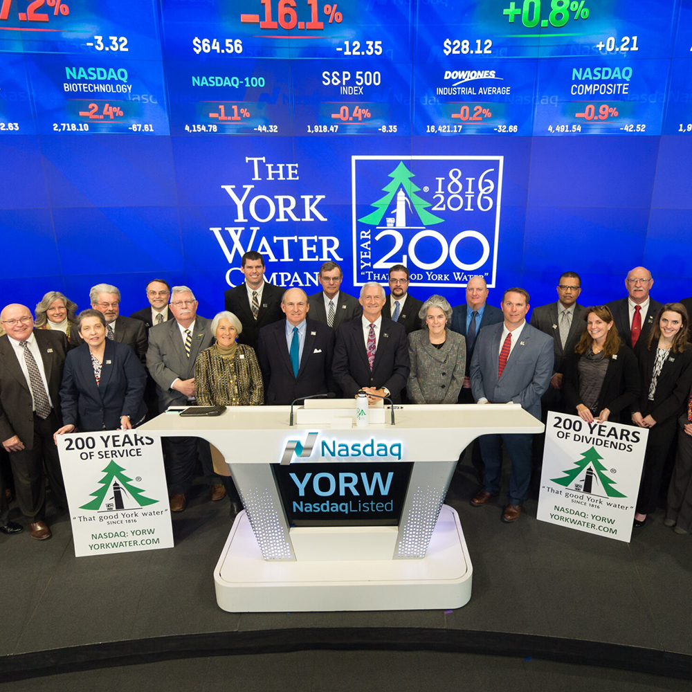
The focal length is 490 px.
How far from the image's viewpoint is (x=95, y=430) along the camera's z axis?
133 inches

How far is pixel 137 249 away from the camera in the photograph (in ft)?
17.3

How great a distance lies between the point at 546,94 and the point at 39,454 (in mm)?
5548

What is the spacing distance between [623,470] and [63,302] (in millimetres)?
4311

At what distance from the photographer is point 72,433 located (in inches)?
121

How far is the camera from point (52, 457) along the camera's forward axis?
11.6ft

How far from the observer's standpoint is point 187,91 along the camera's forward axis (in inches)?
194

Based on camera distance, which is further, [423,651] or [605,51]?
[605,51]

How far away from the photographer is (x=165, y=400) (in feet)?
12.1

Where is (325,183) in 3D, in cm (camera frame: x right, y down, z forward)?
(-22, -175, 525)

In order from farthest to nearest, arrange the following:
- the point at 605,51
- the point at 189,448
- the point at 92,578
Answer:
the point at 605,51 → the point at 189,448 → the point at 92,578

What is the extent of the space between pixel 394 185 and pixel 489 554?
3.72 m

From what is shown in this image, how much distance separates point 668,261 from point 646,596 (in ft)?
12.0

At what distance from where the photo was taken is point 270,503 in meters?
2.72

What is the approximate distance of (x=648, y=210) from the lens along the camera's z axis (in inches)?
201

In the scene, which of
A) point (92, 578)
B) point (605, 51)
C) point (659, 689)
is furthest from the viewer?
point (605, 51)

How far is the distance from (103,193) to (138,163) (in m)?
0.49

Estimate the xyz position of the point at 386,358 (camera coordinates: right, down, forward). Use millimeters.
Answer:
(288, 86, 3469)

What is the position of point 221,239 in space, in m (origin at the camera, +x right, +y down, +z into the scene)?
(-1.37, -1.16, 5.34)

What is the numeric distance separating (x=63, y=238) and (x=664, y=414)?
18.7 feet

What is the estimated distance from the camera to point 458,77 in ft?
16.1

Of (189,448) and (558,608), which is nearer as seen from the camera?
(558,608)

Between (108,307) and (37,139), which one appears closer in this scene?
(108,307)
